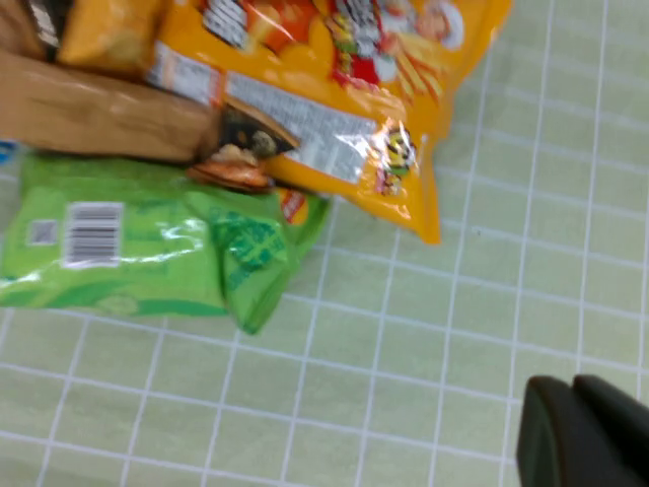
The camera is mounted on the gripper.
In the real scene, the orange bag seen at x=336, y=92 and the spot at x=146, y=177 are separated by 5.2 inches, point to point.
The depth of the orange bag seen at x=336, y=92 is 15.6 inches.
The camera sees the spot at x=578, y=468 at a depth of 3.3 inches.
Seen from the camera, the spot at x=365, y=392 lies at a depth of 16.8 inches.
